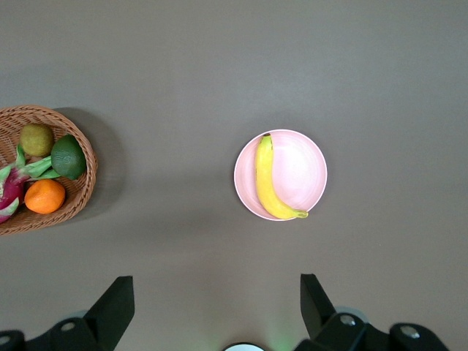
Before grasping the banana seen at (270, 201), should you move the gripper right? yes
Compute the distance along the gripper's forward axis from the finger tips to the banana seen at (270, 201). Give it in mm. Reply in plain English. In the gripper's forward direction, the gap from the tips to the banana seen at (270, 201) measures 432 millimeters.
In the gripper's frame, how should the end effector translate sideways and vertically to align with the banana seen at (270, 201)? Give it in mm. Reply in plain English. To line the gripper up with the banana seen at (270, 201) in its own frame, it should move 89 millimeters to the right and 43 millimeters down.
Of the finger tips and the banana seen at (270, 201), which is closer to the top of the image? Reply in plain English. The banana seen at (270, 201) is nearer the top of the image than the finger tips.
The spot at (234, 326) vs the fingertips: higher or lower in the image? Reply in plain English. In the image, the spot at (234, 326) appears lower than the fingertips.
